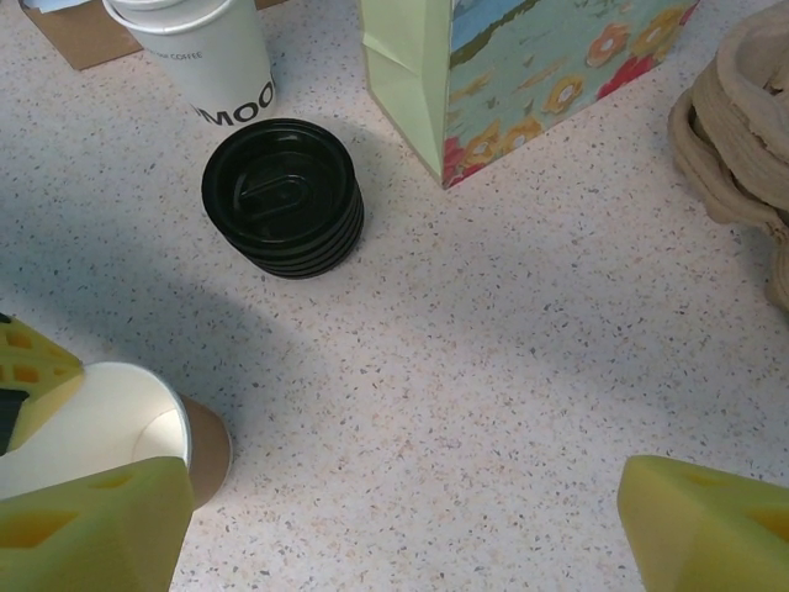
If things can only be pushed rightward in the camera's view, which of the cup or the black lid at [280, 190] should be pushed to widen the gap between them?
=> The black lid
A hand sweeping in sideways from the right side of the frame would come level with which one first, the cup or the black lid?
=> The black lid
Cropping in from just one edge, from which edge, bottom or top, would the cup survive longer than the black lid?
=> Top
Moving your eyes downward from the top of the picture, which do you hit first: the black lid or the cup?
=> The black lid
